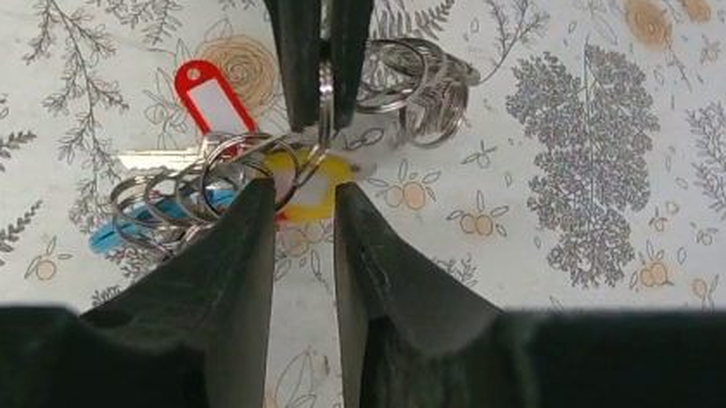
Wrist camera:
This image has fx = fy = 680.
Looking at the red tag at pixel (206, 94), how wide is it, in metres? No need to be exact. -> 0.02 m
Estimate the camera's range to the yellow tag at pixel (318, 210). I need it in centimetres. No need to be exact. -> 30 cm
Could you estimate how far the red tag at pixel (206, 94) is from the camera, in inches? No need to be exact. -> 12 in
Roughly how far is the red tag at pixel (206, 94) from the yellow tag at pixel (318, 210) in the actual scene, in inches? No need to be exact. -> 3 in
